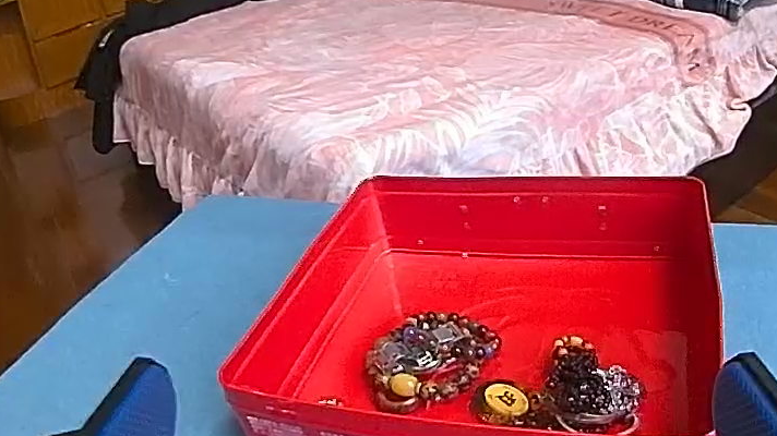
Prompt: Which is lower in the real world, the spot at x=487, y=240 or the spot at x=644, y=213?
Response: The spot at x=487, y=240

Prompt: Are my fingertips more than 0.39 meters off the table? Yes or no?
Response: No

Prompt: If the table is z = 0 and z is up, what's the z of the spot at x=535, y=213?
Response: Approx. 0.041 meters

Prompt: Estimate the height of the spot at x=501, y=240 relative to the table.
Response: Approx. 0.017 meters

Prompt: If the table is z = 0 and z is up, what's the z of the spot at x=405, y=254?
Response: Approx. 0.000 meters

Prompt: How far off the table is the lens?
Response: Approx. 0.289 meters

